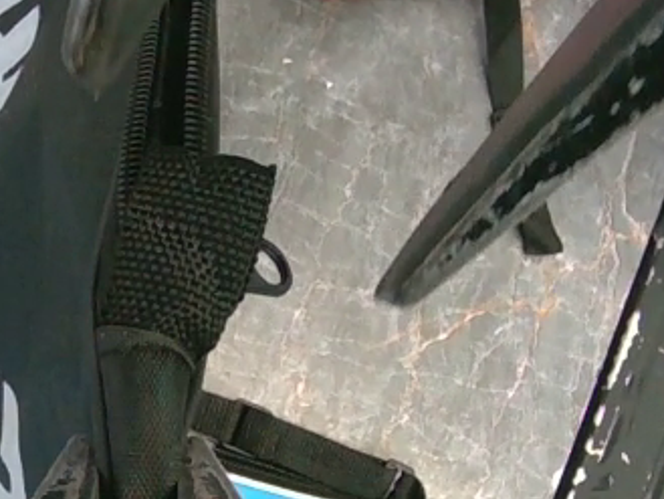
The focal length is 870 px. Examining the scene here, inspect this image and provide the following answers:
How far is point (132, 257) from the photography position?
4.83 inches

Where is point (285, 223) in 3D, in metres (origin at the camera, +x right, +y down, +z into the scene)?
(-0.024, -0.012, 0.429)

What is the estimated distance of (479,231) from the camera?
116mm

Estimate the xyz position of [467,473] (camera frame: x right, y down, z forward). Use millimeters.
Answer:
(64, 109, 436)

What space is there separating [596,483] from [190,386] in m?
0.385

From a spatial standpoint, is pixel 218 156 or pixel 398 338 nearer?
pixel 218 156

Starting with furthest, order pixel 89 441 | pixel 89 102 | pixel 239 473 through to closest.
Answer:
pixel 239 473 > pixel 89 102 > pixel 89 441

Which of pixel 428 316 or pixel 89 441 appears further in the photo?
pixel 428 316

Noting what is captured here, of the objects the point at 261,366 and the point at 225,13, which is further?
the point at 225,13

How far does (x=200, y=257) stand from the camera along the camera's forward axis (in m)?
0.125

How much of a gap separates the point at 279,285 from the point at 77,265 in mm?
278

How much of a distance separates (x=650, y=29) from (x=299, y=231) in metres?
0.335

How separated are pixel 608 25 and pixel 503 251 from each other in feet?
1.227

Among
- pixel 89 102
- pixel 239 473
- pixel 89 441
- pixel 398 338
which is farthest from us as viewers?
pixel 398 338

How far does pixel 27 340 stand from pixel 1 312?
2.4 cm

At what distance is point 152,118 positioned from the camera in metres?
0.135

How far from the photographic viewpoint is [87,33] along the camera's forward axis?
118 millimetres

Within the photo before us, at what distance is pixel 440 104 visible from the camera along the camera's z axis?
48.1cm

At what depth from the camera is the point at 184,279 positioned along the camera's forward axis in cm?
12.4

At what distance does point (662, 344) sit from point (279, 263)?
8.59 inches

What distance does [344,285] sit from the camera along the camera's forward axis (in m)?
0.433

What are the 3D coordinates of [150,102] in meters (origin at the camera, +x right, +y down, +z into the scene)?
(-0.028, -0.023, 0.136)

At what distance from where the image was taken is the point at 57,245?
0.153 meters
